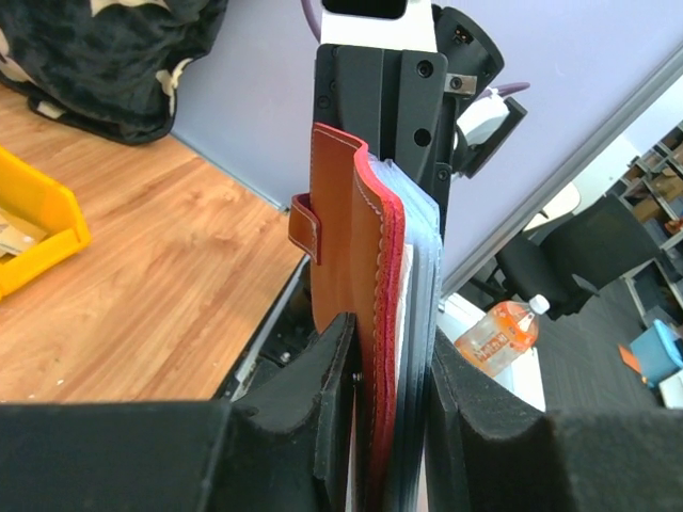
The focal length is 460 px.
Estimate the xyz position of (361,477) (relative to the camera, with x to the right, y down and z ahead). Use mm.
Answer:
(5, 50, 102)

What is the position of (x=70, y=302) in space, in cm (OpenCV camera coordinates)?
(-30.7, 5.3, 56.1)

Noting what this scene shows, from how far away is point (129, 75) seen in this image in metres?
0.723

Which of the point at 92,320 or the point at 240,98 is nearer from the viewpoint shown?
the point at 92,320

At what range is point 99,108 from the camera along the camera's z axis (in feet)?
2.412

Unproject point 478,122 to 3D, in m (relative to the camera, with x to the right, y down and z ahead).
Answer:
(0.144, -0.140, 0.470)

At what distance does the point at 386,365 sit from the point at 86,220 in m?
0.655

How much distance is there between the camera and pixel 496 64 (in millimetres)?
284

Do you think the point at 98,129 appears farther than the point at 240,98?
No

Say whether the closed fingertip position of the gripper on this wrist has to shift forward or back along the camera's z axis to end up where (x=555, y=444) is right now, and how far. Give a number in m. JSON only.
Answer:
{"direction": "back", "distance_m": 0.117}

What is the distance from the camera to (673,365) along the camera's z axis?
322.2 cm

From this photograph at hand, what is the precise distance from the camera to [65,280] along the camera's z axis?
0.577m

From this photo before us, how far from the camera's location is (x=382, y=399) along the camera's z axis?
3.89 inches

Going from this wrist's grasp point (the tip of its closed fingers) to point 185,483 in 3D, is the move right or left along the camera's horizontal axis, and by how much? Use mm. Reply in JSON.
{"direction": "left", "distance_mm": 27}

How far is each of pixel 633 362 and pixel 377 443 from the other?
13.871ft

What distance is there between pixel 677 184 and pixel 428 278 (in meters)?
6.399

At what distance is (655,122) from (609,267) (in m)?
1.718

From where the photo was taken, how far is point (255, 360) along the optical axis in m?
0.639

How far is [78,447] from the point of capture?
35 mm

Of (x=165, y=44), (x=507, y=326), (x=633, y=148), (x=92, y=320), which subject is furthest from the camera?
(x=633, y=148)

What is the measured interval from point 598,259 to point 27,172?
2505 mm

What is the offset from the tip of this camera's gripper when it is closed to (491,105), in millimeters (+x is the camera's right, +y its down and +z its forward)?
(146, -183, 334)

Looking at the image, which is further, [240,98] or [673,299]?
[673,299]

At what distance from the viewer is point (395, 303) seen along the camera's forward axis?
9.8 centimetres

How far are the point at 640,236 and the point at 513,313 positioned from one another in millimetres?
1955

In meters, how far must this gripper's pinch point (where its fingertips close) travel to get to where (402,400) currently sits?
0.051

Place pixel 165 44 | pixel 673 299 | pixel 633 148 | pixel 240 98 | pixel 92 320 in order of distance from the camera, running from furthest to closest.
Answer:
pixel 673 299 → pixel 633 148 → pixel 240 98 → pixel 165 44 → pixel 92 320
